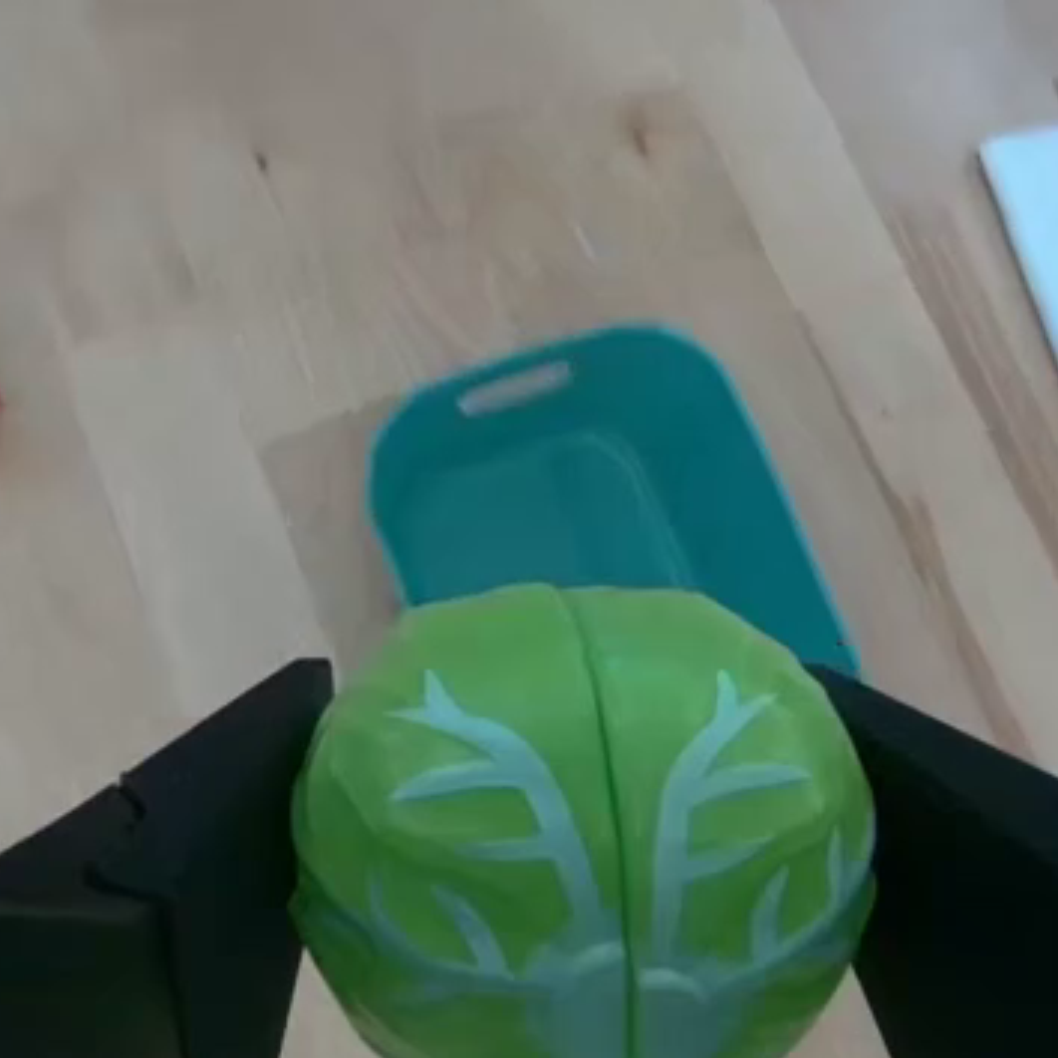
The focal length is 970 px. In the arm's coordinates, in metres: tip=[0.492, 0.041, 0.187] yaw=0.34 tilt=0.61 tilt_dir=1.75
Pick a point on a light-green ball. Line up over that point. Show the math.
Light-green ball: pixel (587, 823)
Where the gripper would land: (575, 716)
Offset right in the image: about -0.007 m
Offset up in the image: about -0.011 m
Image right, in the arm's axes = (cos(yaw), sin(yaw)) = (cos(0.34), sin(0.34)) = (0.943, 0.333)
Image up, in the arm's axes = (-sin(yaw), cos(yaw)) = (-0.333, 0.943)
Move = offset right * image right + offset up * image up = -0.007 * (0.943, 0.333) + (-0.011) * (-0.333, 0.943) = (-0.003, -0.013) m
Target = tip + move = (0.492, 0.041) + (-0.003, -0.013) = (0.489, 0.028) m
Distance to move = sqrt((-0.003)^2 + (-0.013)^2) = 0.013 m
Lined up to begin with (within 0.02 m)? 0.013 < 0.02, so yes
